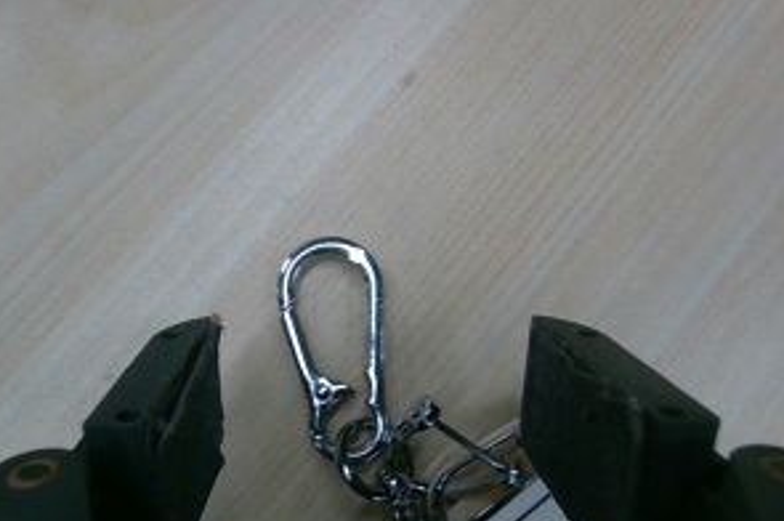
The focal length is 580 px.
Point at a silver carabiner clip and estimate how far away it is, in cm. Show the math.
Location: (328, 392)
Opposite edges: (327, 237), (340, 463)
Size in pixels = √((340 - 327)² + (463 - 237)²) = 226 px
Physical size ≈ 4.6 cm
Depth = focal length · physical size / size in pixels = 580 · 4.6 / 226 = 11.8 cm
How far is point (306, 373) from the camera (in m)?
0.118
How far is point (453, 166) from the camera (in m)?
0.126
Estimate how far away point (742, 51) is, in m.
0.129
